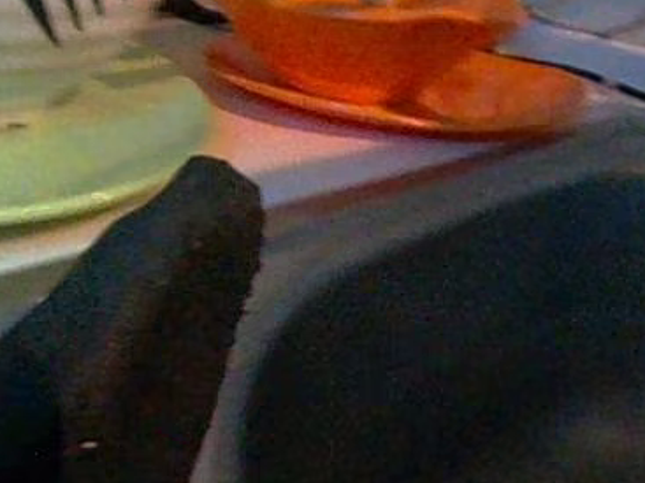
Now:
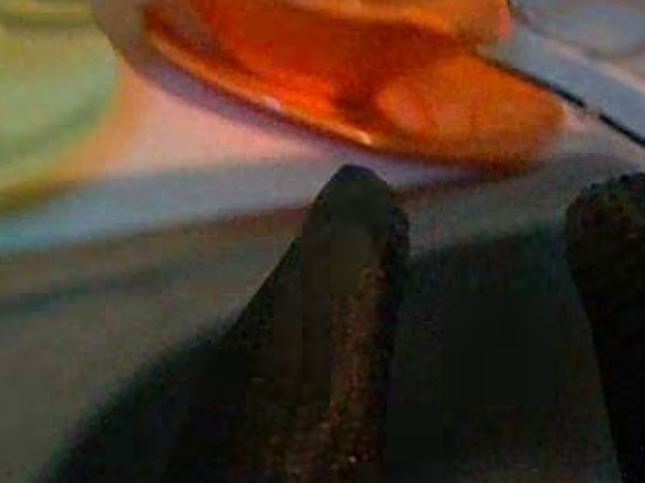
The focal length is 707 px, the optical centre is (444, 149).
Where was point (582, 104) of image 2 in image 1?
[600, 79]
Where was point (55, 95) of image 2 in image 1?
[163, 124]
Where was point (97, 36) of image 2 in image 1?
[183, 78]
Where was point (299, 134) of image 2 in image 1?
[359, 131]
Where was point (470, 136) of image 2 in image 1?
[504, 116]
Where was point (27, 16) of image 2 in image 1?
[117, 73]
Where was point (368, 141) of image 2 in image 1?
[419, 129]
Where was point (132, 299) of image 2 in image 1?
[271, 255]
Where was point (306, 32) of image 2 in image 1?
[353, 44]
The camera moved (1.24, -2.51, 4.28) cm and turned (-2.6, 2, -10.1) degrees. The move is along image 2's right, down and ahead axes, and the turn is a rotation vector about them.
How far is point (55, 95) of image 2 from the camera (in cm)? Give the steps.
Same point in image 1: (163, 124)
Lens distortion: small
Corrected for the turn = (163, 124) rotated by (2.6, -2, 10.1) degrees = (145, 39)
Disparity in x = 145 - 55 = 90 px
Pixels from centre = 145 - 444 = -299 px
Depth = (focal length × move right - pixels from centre × move ahead) / disparity = (707 × 1.24 - (-299) × 4.28) / 90 = (876.68 - (-1279.72)) / 90 = 2156.4 / 90 = 24.0 cm
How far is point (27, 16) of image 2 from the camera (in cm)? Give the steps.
Same point in image 1: (117, 73)
Lens distortion: small
Corrected for the turn = (117, 73) rotated by (2.6, -2, 10.1) degrees = (106, -21)
Disparity in x = 106 - 27 = 79 px
Pixels from centre = 106 - 444 = -338 px
Depth = (focal length × move right - pixels from centre × move ahead) / disparity = (707 × 1.24 - (-338) × 4.28) / 79 = (876.68 - (-1446.64)) / 79 = 2323.32 / 79 = 29.4 cm
